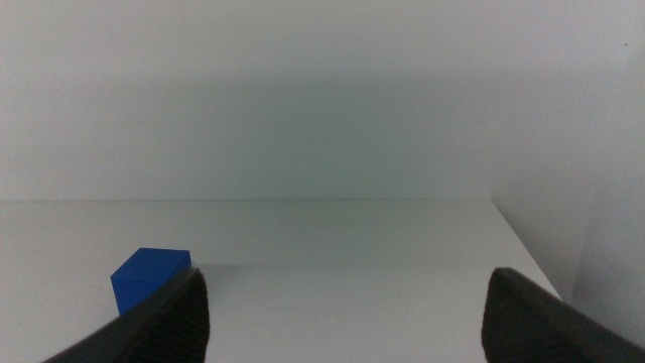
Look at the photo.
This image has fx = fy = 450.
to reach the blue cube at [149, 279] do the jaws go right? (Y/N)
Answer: N
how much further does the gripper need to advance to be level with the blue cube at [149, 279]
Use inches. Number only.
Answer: 9.2
